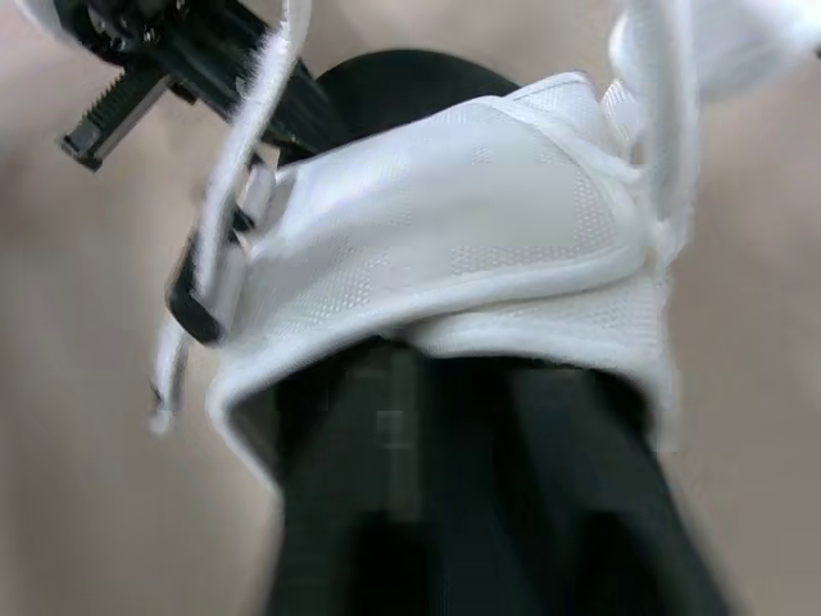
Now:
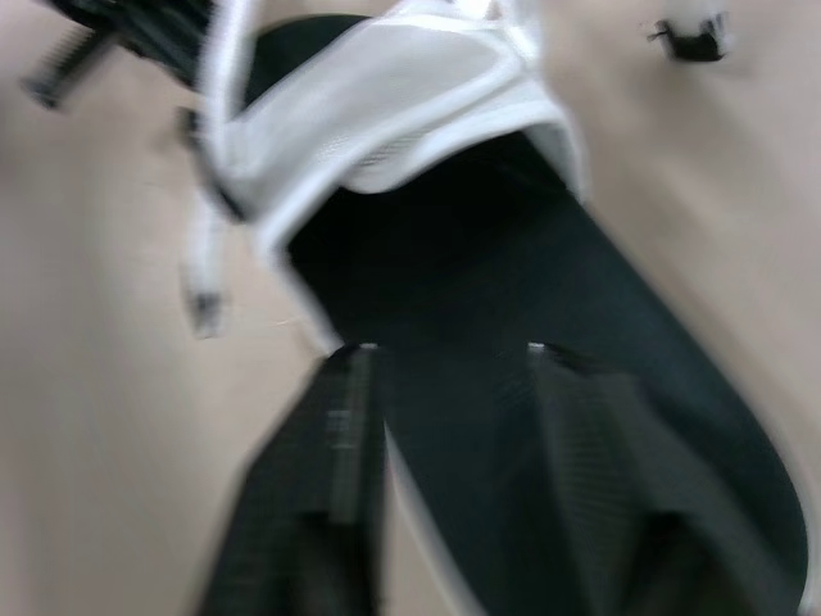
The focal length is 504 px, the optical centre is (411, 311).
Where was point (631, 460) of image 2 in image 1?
on the gripper
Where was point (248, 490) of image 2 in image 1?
on the gripper
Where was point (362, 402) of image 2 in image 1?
on the gripper
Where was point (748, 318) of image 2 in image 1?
out of view
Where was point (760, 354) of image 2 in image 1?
out of view
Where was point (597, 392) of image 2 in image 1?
on the gripper
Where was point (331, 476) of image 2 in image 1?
on the gripper
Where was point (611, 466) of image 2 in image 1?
on the gripper
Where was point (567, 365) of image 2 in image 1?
on the gripper
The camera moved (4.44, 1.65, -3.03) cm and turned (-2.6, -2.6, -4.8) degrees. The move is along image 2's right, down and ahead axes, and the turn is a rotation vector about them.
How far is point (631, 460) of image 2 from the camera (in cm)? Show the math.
In image 1: it moves with the camera, so can't triangulate
Estimated depth ≈ 6.3 cm
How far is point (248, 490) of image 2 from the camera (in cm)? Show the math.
In image 1: it moves with the camera, so can't triangulate
Estimated depth ≈ 6.1 cm
